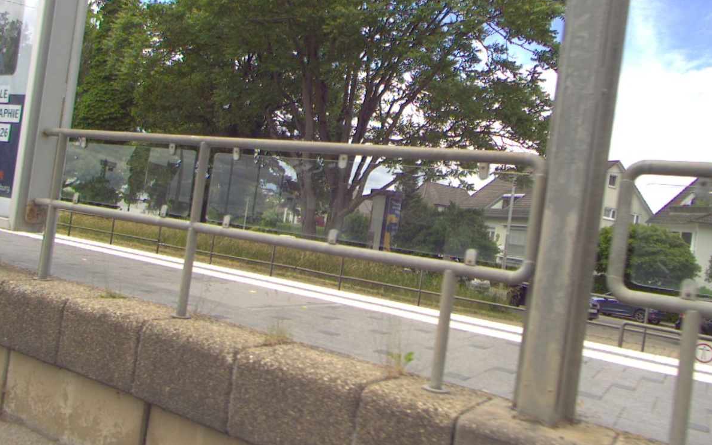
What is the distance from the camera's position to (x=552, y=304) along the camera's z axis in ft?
6.70

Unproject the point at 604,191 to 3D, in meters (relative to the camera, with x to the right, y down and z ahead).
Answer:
(0.87, -0.10, 2.09)

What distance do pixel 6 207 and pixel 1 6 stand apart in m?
1.30

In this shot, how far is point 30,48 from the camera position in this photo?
3.75 meters

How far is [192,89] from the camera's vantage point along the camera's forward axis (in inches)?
932

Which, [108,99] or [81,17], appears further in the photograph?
[108,99]

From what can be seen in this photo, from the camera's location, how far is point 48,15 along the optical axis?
3.69 metres

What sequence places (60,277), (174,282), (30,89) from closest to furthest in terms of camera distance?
1. (30,89)
2. (60,277)
3. (174,282)

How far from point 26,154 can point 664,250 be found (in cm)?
353

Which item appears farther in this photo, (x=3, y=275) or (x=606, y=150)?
(x=3, y=275)

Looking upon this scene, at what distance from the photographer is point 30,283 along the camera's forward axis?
3538mm

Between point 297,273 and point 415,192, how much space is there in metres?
49.9

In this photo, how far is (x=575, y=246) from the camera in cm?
203

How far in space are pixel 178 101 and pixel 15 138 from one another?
20764mm

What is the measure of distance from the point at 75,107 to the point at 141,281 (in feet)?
4.03

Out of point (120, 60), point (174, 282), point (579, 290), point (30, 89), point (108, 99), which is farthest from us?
point (108, 99)

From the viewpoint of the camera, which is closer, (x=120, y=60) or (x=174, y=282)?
(x=174, y=282)

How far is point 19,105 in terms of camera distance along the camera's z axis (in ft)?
12.3

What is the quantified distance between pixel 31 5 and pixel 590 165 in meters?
3.56

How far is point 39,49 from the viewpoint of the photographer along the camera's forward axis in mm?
3683

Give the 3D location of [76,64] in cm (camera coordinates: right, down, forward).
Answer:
(-177, -97, 374)

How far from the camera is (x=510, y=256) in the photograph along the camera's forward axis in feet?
164

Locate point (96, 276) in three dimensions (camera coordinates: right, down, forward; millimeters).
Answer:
(-1846, 368, 4184)
